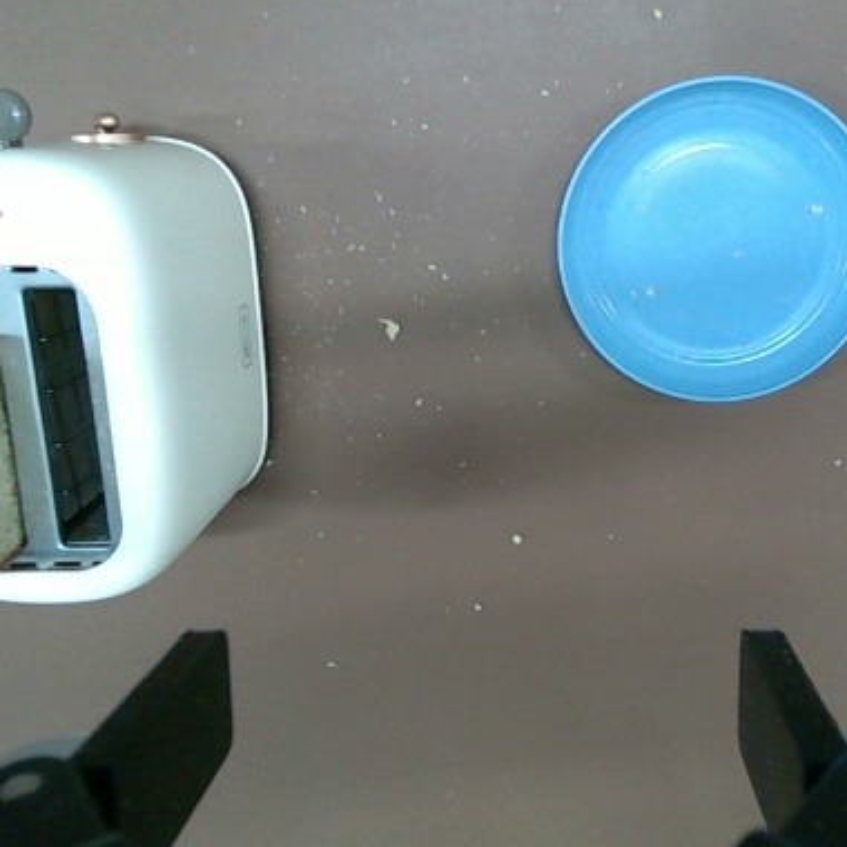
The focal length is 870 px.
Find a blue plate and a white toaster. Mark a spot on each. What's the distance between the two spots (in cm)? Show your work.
Blue plate: pixel (723, 237), depth ≈ 53.9 cm
White toaster: pixel (159, 335), depth ≈ 40.6 cm
Gap in the image plane ≈ 29.9 cm
Depth gap = 53.9 − 40.6 = 13.3 cm
Straight-line distance = √(gap in the image plane² + depth gap²) = √(29.9² + 13.3²) = 32.7 cm
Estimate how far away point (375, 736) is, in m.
0.625
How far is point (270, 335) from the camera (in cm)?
55.7
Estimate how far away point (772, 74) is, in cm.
52.4
